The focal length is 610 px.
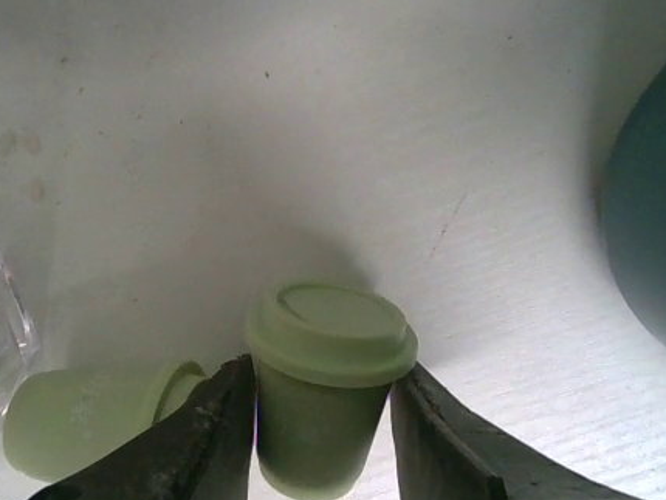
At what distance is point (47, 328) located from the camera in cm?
13.8

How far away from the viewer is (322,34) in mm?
126

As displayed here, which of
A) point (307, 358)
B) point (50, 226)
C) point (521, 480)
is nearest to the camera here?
point (521, 480)

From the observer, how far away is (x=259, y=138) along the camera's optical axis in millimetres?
130

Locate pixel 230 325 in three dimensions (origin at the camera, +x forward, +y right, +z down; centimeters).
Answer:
(13.8, -2.4, 1.8)

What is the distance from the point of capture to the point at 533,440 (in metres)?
0.145

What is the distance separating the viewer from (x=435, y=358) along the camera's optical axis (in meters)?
0.141

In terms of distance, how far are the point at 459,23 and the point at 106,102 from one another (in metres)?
0.075

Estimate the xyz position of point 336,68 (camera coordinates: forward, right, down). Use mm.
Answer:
(127, 1, -37)

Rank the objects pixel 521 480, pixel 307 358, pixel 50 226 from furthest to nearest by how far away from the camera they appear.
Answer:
pixel 50 226 → pixel 307 358 → pixel 521 480

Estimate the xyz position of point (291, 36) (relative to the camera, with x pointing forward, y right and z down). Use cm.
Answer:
(12.6, -0.9, -4.4)

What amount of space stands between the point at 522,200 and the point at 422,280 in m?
0.027

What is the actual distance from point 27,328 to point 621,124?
0.139m

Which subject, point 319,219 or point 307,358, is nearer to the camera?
point 307,358

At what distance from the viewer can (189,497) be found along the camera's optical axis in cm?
6.9

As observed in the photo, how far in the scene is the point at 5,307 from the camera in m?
0.134

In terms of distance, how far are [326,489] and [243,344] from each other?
37 millimetres

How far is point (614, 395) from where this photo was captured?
0.468ft

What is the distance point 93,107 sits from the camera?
12.8cm

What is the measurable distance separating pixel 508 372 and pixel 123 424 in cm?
8.6

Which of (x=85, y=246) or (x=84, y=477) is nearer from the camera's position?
(x=84, y=477)

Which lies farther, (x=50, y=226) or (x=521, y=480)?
(x=50, y=226)

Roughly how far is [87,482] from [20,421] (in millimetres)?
60
